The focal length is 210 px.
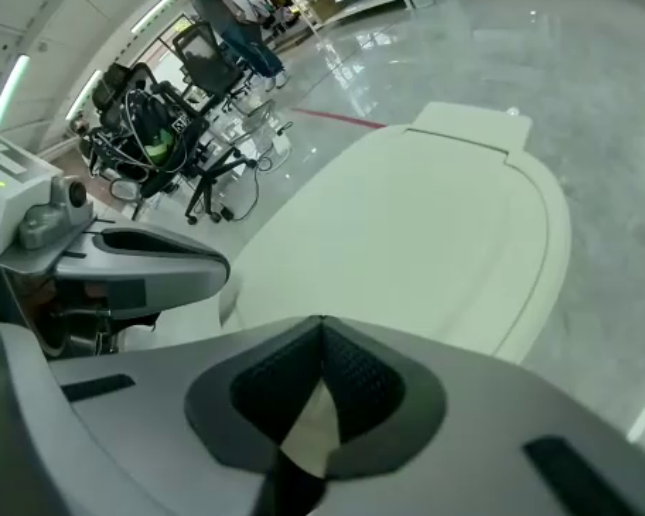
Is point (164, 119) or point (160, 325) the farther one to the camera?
point (160, 325)

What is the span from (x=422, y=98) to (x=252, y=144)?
4.063 ft

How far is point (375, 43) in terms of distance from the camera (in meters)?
1.136

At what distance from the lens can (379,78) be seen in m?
0.899

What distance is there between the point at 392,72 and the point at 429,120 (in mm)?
1155

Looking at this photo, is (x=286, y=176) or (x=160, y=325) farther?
(x=160, y=325)

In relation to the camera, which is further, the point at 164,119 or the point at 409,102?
the point at 164,119

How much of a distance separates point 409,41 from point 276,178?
1.293 m

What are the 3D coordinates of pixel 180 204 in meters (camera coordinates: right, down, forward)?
(-1.426, -0.489, 1.850)

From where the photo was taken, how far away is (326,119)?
1.016 metres

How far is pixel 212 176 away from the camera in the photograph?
1277 mm

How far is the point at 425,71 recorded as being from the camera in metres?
0.729

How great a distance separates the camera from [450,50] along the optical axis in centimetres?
68.1

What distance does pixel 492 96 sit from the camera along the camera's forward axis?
50.2 centimetres

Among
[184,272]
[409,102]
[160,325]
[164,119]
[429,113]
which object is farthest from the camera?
[160,325]

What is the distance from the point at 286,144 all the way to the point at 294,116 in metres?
0.370

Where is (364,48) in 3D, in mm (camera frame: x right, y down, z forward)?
(348, -1646, 1187)

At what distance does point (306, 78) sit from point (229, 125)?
1205 mm

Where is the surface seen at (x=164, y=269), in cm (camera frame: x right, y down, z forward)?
(-9.2, 1.0, 11.0)

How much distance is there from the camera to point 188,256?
12.9cm

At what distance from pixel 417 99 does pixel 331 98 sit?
626 millimetres

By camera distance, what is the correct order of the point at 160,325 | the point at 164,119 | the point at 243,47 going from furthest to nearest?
the point at 243,47, the point at 160,325, the point at 164,119

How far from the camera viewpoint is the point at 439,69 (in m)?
0.681
